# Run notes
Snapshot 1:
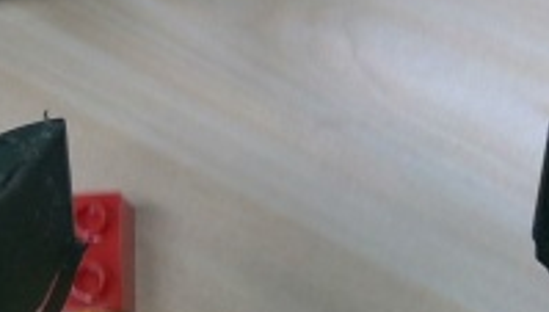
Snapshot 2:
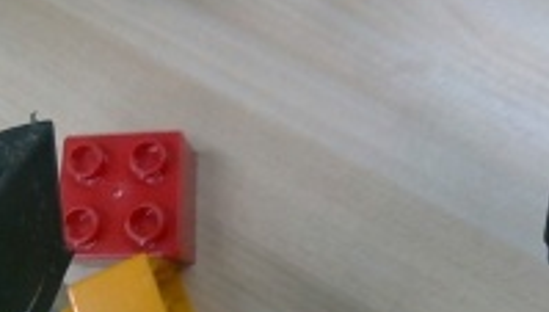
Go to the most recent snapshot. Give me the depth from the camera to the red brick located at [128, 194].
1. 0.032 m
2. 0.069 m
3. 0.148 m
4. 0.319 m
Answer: 3. 0.148 m
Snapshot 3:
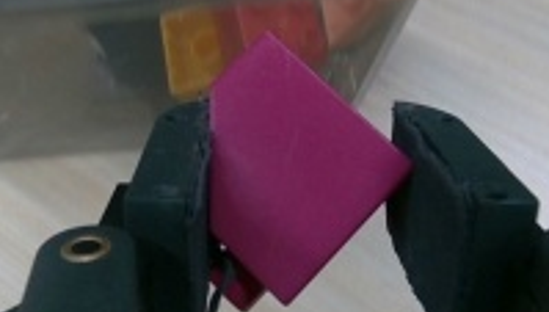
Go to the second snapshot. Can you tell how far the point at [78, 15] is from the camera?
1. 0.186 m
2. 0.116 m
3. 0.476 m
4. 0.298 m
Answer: 1. 0.186 m
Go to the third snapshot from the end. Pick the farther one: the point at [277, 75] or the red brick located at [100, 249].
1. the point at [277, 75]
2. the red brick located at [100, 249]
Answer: 1. the point at [277, 75]
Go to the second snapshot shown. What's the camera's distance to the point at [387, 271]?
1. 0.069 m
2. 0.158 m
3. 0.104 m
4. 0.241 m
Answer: 2. 0.158 m
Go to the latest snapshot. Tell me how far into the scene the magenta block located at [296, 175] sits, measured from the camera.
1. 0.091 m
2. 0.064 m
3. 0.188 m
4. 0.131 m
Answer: 1. 0.091 m
